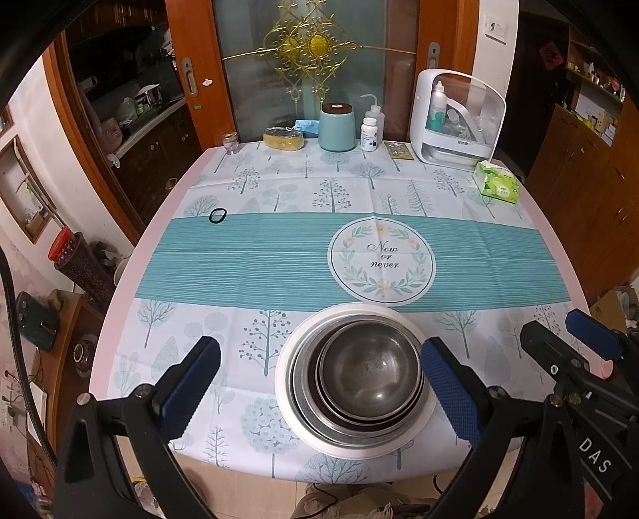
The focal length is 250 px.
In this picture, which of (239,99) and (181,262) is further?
(239,99)

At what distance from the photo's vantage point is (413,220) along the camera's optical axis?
1.607ft

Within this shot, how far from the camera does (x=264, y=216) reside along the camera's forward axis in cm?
50.9

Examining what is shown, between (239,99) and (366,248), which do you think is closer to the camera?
(366,248)

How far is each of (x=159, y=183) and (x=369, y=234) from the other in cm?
159.1

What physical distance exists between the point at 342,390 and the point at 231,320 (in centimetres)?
22.1

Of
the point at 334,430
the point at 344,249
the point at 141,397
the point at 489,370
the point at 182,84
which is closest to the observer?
the point at 141,397

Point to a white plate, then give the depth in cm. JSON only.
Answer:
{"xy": [292, 415], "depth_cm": 27.2}

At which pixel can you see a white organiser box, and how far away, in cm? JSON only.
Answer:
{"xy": [455, 120], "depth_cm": 48.6}

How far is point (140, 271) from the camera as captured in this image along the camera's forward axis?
439mm

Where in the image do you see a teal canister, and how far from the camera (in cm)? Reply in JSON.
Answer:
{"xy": [338, 127], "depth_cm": 60.2}

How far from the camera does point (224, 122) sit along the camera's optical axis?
0.688 meters

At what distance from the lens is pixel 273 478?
23.4 centimetres

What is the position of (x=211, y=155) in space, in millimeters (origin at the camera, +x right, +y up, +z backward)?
(-362, 391, -717)

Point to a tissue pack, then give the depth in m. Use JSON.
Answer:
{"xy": [497, 183], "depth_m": 0.510}

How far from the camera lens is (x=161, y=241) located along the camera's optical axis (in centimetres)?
48.7

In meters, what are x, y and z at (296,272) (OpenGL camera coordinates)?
(-0.036, -0.003, -0.424)

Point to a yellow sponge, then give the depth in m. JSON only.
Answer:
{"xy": [282, 138], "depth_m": 0.659}

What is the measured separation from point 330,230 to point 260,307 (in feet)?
0.660

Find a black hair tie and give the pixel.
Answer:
(218, 216)

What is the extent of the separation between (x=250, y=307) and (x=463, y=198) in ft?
1.853

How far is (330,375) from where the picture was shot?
0.791 feet

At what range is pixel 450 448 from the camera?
0.239m
